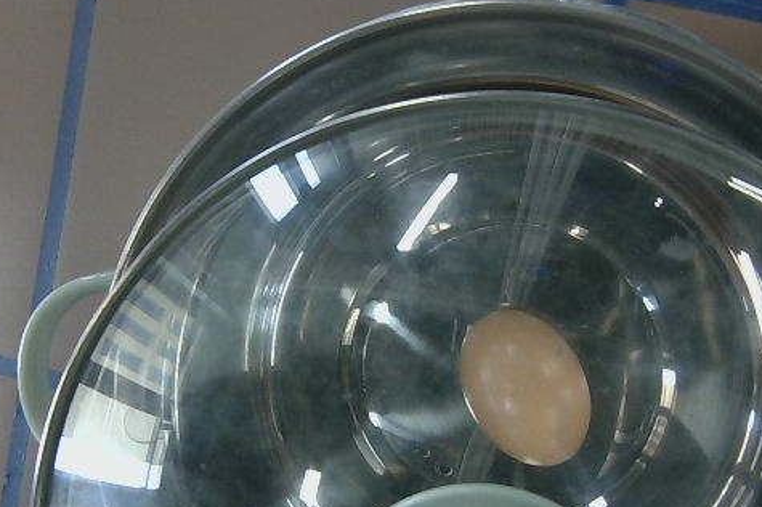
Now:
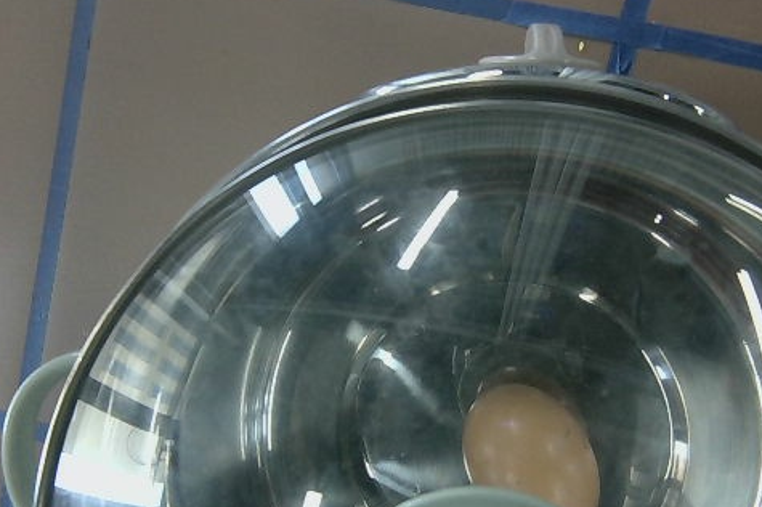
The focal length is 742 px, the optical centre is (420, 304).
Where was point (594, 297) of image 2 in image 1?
[585, 232]
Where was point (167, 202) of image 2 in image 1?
[172, 153]
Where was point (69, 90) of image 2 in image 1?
[77, 44]
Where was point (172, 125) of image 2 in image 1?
[177, 77]
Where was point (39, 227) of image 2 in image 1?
[47, 178]
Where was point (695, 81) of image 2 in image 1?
[684, 30]
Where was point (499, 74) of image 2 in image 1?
out of view
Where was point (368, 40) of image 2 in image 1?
out of view
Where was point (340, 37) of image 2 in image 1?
out of view
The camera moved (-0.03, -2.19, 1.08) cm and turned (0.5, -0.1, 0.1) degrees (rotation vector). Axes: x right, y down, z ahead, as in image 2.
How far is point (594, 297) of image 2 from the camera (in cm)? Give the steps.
Match in image 1: (585, 232)
Lens distortion: small
With the camera's turn undone = (585, 232) rotated by (-0.5, 0.1, -0.1) degrees = (586, 238)
Disparity in y = 238 − 297 = -59 px
Pixels from centre = 238 − 304 = -66 px
Depth = (focal length × move down − pixels from centre × move ahead) / disparity = (742 × (-2.19) − (-66) × 1.08) / (-59) = (-1624.98 − (-71.28)) / (-59) = -1553.7 / (-59) = 26.3 cm
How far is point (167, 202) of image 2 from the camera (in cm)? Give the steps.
Match in image 1: (172, 153)
Lens distortion: small
With the camera's turn undone = (172, 153) rotated by (-0.5, 0.1, -0.1) degrees = (174, 160)
Disparity in y = 160 − 202 = -42 px
Pixels from centre = 160 − 304 = -144 px
Depth = (focal length × move down − pixels from centre × move ahead) / disparity = (742 × (-2.19) − (-144) × 1.08) / (-42) = (-1624.98 − (-155.52)) / (-42) = -1469.46 / (-42) = 35.0 cm
